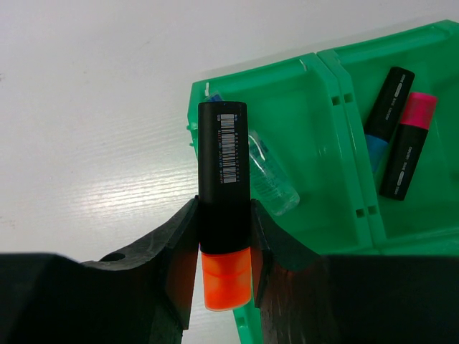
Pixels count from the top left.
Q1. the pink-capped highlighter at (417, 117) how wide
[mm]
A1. 26 mm

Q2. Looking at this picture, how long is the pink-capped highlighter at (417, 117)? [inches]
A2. 4 in

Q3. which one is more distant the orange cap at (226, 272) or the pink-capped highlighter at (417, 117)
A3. the pink-capped highlighter

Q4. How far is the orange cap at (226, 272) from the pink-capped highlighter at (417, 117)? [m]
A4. 0.24 m

